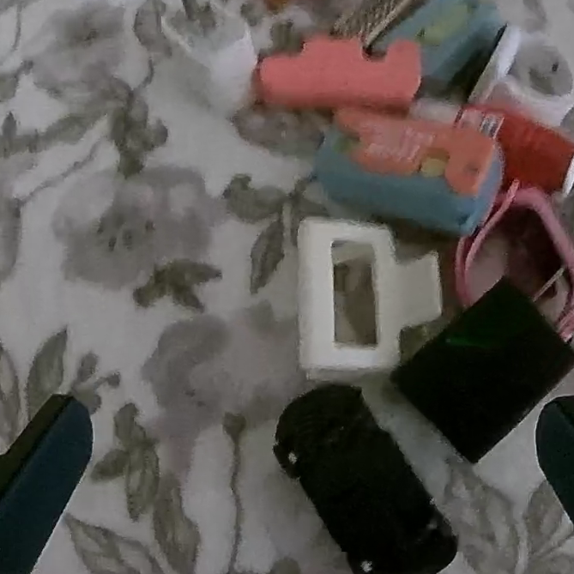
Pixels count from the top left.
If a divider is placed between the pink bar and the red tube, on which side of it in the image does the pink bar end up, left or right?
left
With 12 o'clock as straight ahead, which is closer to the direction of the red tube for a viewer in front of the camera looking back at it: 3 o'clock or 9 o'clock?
9 o'clock
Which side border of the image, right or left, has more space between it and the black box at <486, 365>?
left
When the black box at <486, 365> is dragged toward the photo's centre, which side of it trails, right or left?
right
